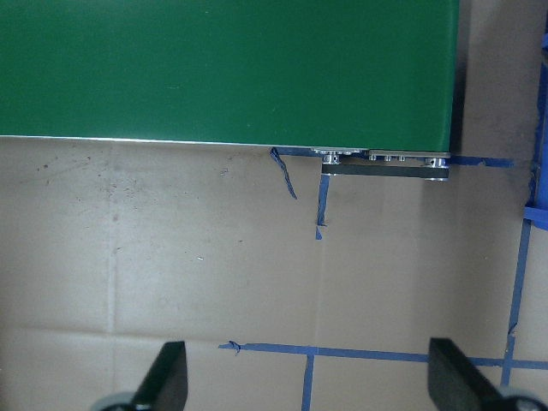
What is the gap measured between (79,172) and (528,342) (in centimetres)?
57.1

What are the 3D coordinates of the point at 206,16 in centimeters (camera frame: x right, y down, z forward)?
(-6.6, -18.1, 38.2)

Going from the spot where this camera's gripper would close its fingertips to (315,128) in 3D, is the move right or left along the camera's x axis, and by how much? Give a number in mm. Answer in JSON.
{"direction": "right", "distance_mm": 27}

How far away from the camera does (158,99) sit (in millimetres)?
391

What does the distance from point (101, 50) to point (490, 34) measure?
0.41 meters

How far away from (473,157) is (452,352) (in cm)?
37.7

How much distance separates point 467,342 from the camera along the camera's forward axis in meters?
0.47

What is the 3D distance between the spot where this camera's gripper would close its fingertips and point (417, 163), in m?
0.28

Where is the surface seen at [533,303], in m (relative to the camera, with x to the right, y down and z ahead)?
(0.305, 0.116, 0.469)

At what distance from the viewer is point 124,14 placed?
15.11 inches

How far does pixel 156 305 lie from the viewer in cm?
48.2

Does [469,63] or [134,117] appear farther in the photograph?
[469,63]

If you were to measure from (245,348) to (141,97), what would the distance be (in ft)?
1.02

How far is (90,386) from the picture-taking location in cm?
49.5

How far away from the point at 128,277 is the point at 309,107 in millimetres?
293

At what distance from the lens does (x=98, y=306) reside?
484 millimetres

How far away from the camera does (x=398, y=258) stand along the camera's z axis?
46.8 cm

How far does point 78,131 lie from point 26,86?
0.07 metres

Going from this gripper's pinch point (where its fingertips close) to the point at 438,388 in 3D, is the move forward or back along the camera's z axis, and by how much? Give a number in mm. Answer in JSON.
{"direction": "back", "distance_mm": 24}

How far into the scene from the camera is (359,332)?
1.569 feet

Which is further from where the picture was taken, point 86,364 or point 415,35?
point 86,364

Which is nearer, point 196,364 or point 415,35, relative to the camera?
point 415,35

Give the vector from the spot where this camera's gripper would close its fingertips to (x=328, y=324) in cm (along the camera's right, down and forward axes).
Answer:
(5.1, 8.5, 31.8)

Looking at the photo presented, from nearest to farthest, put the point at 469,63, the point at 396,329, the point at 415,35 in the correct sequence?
the point at 415,35
the point at 469,63
the point at 396,329

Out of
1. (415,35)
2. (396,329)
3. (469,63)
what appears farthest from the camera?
(396,329)

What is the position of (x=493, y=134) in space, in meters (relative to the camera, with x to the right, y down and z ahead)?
(0.247, -0.081, 0.451)

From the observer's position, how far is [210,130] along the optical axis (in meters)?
0.39
